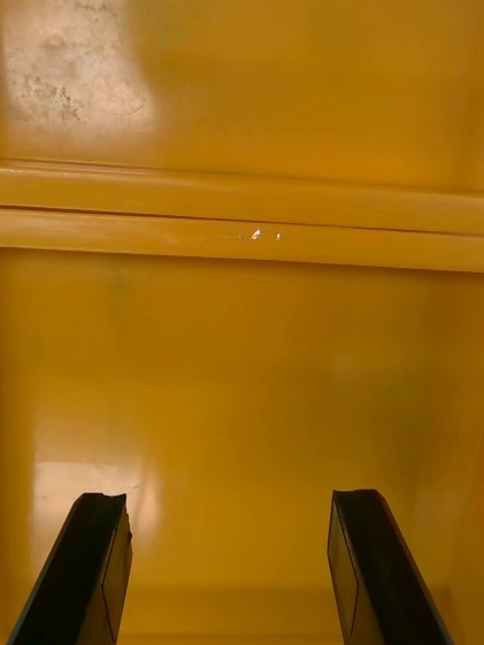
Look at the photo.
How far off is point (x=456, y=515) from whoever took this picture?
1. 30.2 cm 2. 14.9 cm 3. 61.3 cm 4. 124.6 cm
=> 1.
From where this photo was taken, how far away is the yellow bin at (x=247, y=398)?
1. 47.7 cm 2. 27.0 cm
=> 2.
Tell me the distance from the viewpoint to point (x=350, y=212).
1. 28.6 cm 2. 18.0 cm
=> 2.
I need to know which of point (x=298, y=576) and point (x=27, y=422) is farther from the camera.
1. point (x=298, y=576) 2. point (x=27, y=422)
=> 1.
